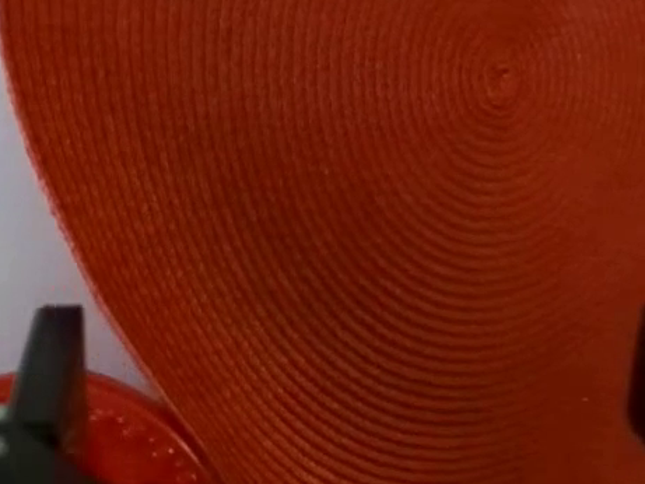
So how far is the spot at x=51, y=347 from the spot at x=356, y=178, in inches? -> roughly 8.4 in
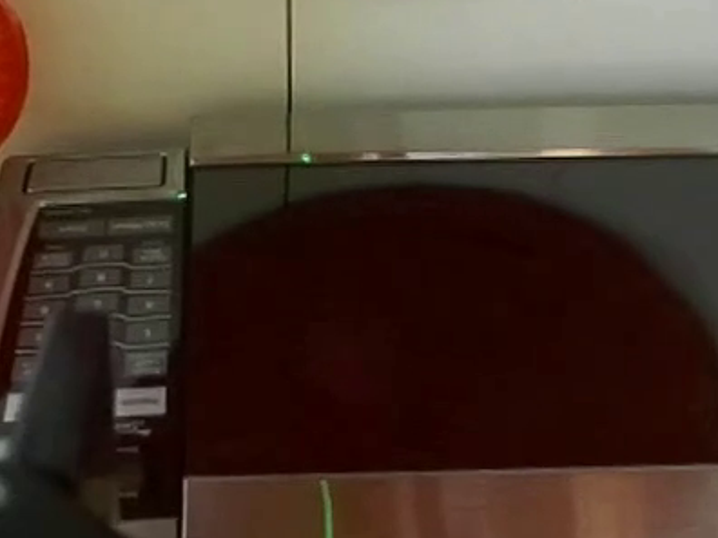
So how far is the microwave at x=510, y=520 from the spot at x=113, y=156, in inches? -> roughly 11.9 in
